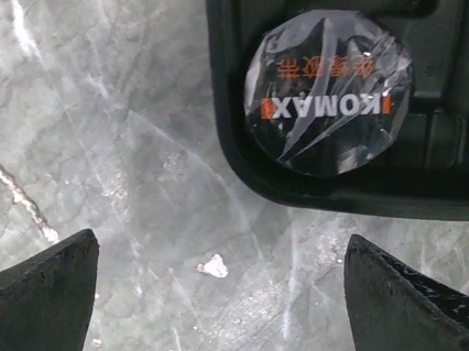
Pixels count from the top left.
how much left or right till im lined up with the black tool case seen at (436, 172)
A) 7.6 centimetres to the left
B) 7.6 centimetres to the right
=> B) 7.6 centimetres to the right
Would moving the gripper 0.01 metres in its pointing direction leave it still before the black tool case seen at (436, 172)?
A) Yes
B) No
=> A) Yes
